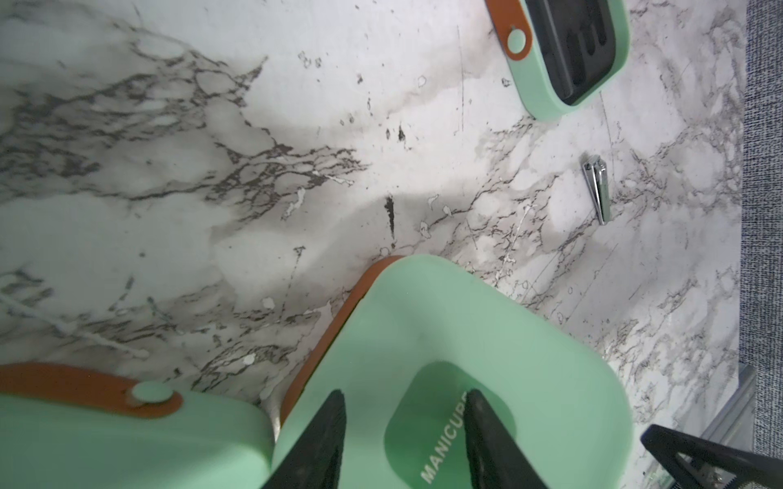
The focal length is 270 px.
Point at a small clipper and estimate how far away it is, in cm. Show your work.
Pixel: (593, 168)
Edge pixels: (591, 157), (610, 220)
Span in pixels = √((610 - 591)² + (220 - 157)²) = 66 px
Actual span ≈ 5.5 cm
Depth = focal length · actual span / span in pixels = 270 · 5.5 / 66 = 22.5 cm
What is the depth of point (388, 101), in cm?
13.5
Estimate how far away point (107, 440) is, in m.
0.078
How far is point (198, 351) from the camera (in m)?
0.107
